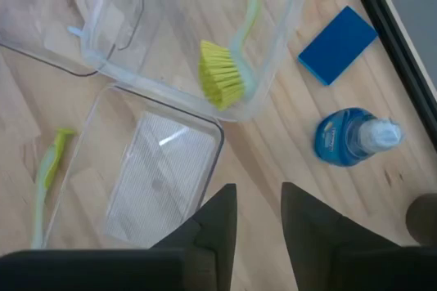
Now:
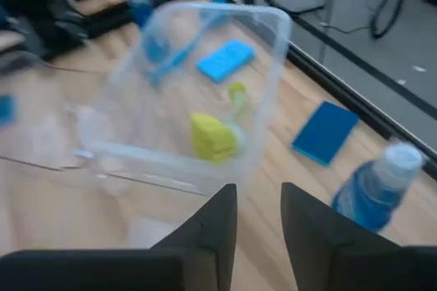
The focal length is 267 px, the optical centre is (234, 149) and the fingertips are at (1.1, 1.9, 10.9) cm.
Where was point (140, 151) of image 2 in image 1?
[148, 81]
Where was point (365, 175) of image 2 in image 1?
[352, 127]
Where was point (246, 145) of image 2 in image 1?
[254, 89]
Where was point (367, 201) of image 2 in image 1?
[345, 148]
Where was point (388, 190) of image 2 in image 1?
[362, 150]
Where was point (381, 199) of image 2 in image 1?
[355, 153]
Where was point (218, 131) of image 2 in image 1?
[225, 79]
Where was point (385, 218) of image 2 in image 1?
[354, 162]
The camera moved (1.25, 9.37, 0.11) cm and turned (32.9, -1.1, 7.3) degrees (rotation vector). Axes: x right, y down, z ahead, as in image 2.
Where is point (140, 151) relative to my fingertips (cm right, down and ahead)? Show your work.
In image 1: (148, 81)
Lens distortion: small
Without the rotation = (148, 81) rotated by (-32.9, 1.1, -7.3) degrees = (153, 250)
Parallax in y = 250 - 151 = 99 px
Pixels from centre = 250 - 149 = 101 px
Depth = (focal length * move down - pixels from centre * move ahead) / parallax = (267 * 9.37 - 101 * 0.11) / 99 = (2501.79 - 11.11) / 99 = 2490.68 / 99 = 25.2 cm
Right of the camera = (x - centre x) * depth / focal length = (140 - 234) * 25.2 / 267 = -8.9 cm
Down from the camera = (y - centre y) * depth / focal length = (151 - 149) * 25.2 / 267 = 0.2 cm
Offset = (right, down, depth) - fingertips = (-8.9, 0.2, 25.2) - (1.1, 1.9, 10.9) = (-10.0, -1.7, 14.3) cm
Between the fingers? no
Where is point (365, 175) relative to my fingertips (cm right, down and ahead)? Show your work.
In image 1: (352, 127)
Lens distortion: small
Without the rotation = (352, 127) rotated by (-32.9, 1.1, -7.3) degrees = (378, 274)
Parallax in y = 274 - 175 = 99 px
Pixels from centre = 274 - 149 = 125 px
Depth = (focal length * move down - pixels from centre * move ahead) / parallax = (267 * 9.37 - 125 * 0.11) / 99 = (2501.79 - 13.75) / 99 = 2488.04 / 99 = 25.1 cm
Right of the camera = (x - centre x) * depth / focal length = (365 - 234) * 25.1 / 267 = 12.3 cm
Down from the camera = (y - centre y) * depth / focal length = (175 - 149) * 25.1 / 267 = 2.4 cm
Offset = (right, down, depth) - fingertips = (12.3, 2.4, 25.1) - (1.1, 1.9, 10.9) = (11.2, 0.5, 14.2) cm
Between the fingers? no
